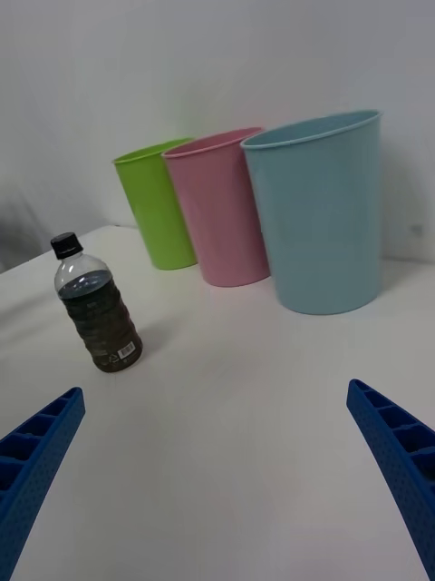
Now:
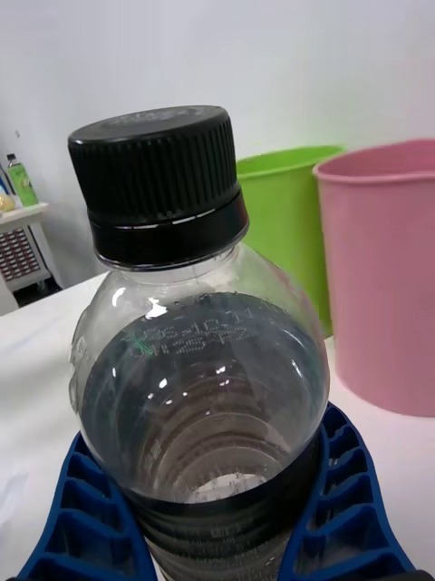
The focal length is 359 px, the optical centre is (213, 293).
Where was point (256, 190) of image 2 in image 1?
[138, 168]
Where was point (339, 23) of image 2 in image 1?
[182, 63]
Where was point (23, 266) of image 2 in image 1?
out of view
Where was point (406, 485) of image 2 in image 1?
[221, 313]
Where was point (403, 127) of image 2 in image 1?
[225, 124]
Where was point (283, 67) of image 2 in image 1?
[157, 88]
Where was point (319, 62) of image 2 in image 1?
[176, 85]
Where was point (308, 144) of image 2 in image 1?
[181, 138]
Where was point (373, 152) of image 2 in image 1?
[205, 141]
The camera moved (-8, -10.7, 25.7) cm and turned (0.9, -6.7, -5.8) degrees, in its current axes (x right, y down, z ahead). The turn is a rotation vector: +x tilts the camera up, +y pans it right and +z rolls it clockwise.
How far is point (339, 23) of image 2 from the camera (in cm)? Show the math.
Same point in image 1: (182, 63)
Lens distortion: too large to triangulate
Estimated depth ≈ 39.2 cm
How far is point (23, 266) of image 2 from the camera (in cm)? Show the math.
Same point in image 1: out of view, so can't triangulate
Estimated depth ≈ 286.4 cm
